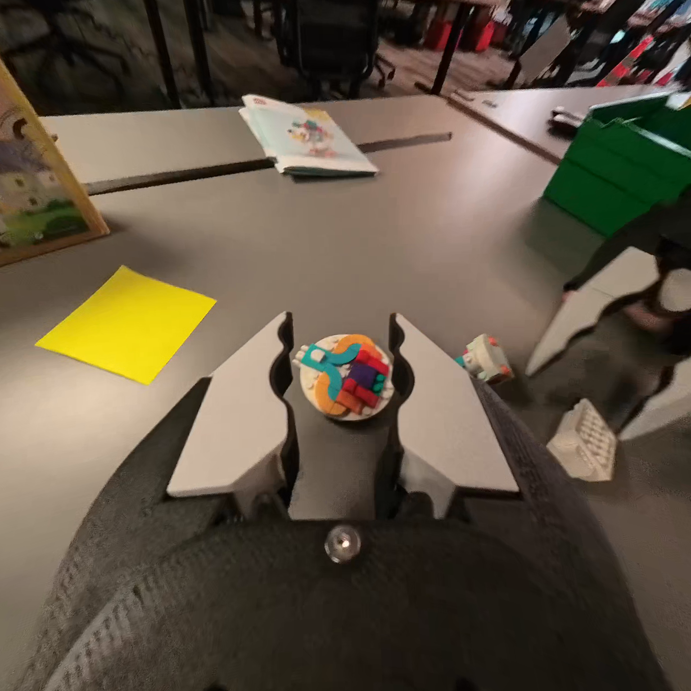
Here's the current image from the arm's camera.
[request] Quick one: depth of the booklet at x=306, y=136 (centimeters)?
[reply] 37.4
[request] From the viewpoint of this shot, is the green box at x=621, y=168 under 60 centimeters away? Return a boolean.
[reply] True
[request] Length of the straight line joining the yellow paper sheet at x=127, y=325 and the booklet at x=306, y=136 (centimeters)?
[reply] 32.6
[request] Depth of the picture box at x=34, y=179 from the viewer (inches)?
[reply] 7.5
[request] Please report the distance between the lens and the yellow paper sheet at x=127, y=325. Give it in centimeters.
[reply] 20.0
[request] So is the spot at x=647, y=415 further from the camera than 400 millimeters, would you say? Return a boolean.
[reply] False
